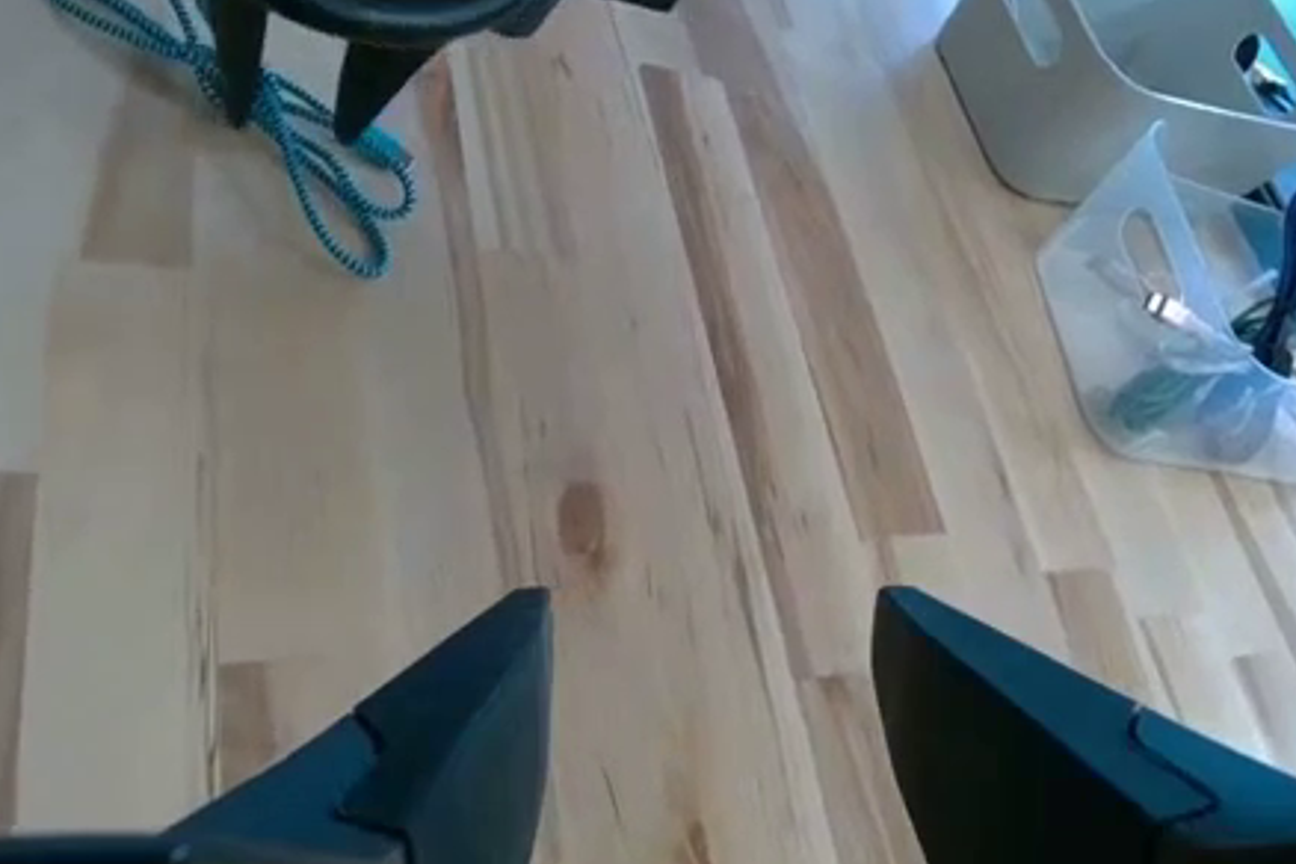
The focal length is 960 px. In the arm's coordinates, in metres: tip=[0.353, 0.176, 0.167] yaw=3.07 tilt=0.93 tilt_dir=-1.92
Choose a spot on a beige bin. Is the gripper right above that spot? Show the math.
Beige bin: pixel (1087, 54)
Going straight down, the gripper lands at: (446, 840)
Offset right in the picture ≈ 0.252 m
Offset up in the picture ≈ 0.348 m
Picture right, in the arm's axes = (cos(yaw), sin(yaw)) = (cos(3.07), sin(3.07)) = (-0.997, 0.072)
Picture up, in the arm's axes = (-sin(yaw), cos(yaw)) = (-0.072, -0.997)
Move = offset right · picture right + offset up · picture up = 0.252 · (-0.997, 0.072) + 0.348 · (-0.072, -0.997) = (-0.276, -0.329) m
New position = tip + move = (0.353, 0.176) + (-0.276, -0.329) = (0.077, -0.153) m
Distance to move = √((-0.276)² + (-0.329)²) = 0.429 m
Lined up (within 0.02 m)? 0.429 ≥ 0.02, so no
